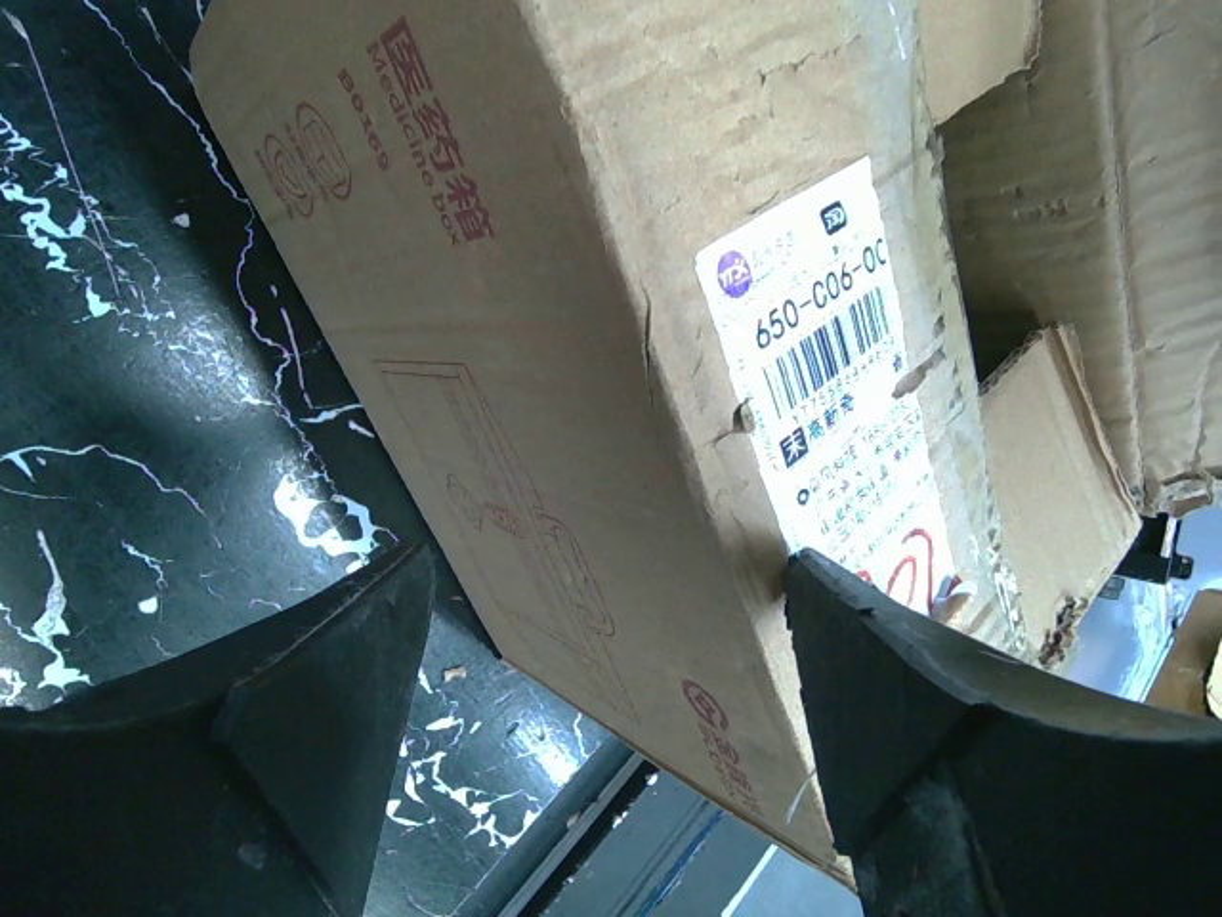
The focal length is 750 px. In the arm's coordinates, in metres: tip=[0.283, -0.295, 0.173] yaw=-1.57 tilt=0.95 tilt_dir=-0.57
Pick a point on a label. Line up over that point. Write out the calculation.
Label: pixel (799, 285)
Going straight down, the gripper lands at: (345, 474)
Error right in the picture ≈ 0.025 m
Error up in the picture ≈ 0.054 m
Picture right, in the arm's axes = (cos(yaw), sin(yaw)) = (cos(-1.57), sin(-1.57)) = (0.001, -1.000)
Picture up, in the arm's axes = (-sin(yaw), cos(yaw)) = (1.000, 0.001)
Move = error right · picture right + error up · picture up = 0.025 · (0.001, -1.000) + 0.054 · (1.000, 0.001) = (0.054, -0.025) m
New position = tip + move = (0.283, -0.295) + (0.054, -0.025) = (0.337, -0.320) m
Distance to move = √(0.054² + (-0.025)²) = 0.060 m
Lined up before the move (within 0.02 m)? 0.060 ≥ 0.02, so no
